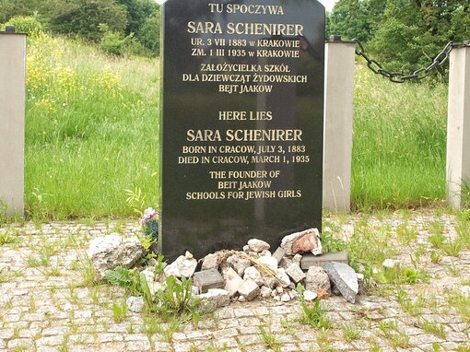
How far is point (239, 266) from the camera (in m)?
4.602
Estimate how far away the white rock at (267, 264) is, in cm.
460.5
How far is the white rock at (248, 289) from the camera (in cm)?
426.2
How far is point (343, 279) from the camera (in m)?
4.355
